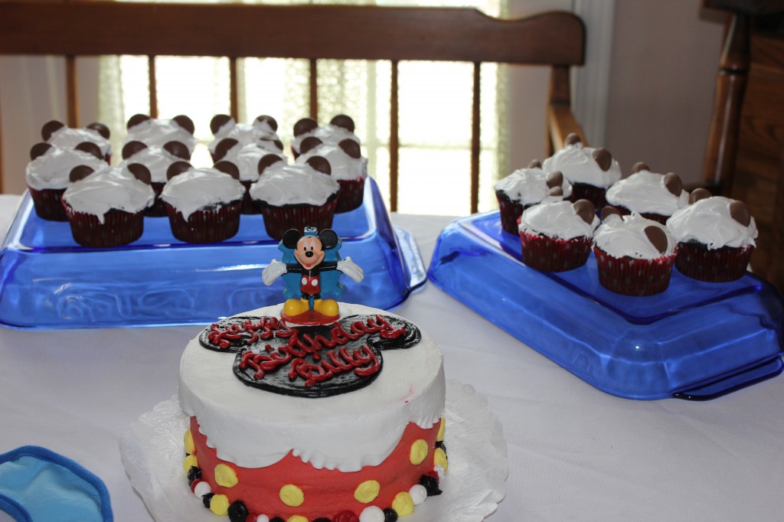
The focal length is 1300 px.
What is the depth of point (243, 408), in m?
0.77
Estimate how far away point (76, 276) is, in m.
1.02
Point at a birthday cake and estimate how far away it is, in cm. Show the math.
Location: (313, 402)
Edges: (266, 269), (362, 520)
Size in pixels = √((362 − 266)² + (520 − 269)²) = 269 px
Actual size ≈ 16.5 cm
Depth = focal length × actual size / size in pixels = 1300 × 16.5 / 269 = 79.7 cm
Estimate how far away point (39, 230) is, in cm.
109.3
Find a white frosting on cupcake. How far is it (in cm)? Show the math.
Location: (108, 193)
Edges: (63, 194), (153, 191)
Size in pixels = √((153 − 63)² + (194 − 191)²) = 90 px
Actual size ≈ 7.4 cm
Depth = focal length × actual size / size in pixels = 1300 × 7.4 / 90 = 106.9 cm
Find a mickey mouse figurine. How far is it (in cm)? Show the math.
Location: (311, 275)
Edges: (311, 226), (311, 324)
Size in pixels = 324 − 226 = 98 px
Actual size ≈ 6.4 cm
Depth = focal length × actual size / size in pixels = 1300 × 6.4 / 98 = 84.9 cm
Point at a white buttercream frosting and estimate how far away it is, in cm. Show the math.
Location: (313, 419)
Edges: (186, 412), (442, 402)
Size in pixels = √((442 − 186)² + (412 − 402)²) = 256 px
Actual size ≈ 15.4 cm
Depth = focal length × actual size / size in pixels = 1300 × 15.4 / 256 = 78.2 cm
